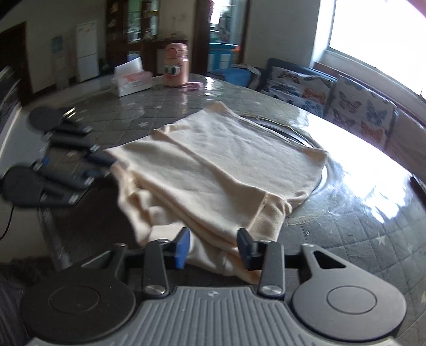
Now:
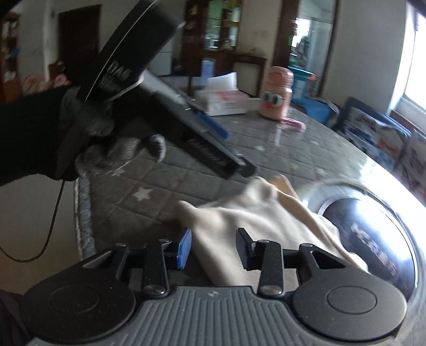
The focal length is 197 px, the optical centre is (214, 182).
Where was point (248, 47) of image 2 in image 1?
[168, 33]
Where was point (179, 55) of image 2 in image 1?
[105, 55]
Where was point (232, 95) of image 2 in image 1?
[138, 76]
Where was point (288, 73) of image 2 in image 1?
[182, 46]
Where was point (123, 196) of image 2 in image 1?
[62, 156]
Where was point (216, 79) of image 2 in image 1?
[123, 66]
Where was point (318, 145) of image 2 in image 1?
[213, 95]
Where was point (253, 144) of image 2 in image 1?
[152, 106]
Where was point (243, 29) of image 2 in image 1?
[163, 16]
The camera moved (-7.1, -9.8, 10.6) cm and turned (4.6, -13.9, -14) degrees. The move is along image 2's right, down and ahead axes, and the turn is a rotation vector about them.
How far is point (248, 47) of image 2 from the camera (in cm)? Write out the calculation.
Match in image 1: (168, 33)
Lens distortion: too large to triangulate
Depth by eye ≈ 250.7 cm
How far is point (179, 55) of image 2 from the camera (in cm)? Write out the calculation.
Match in image 1: (105, 55)
Lens distortion: too large to triangulate
Depth by eye ≈ 403.7 cm
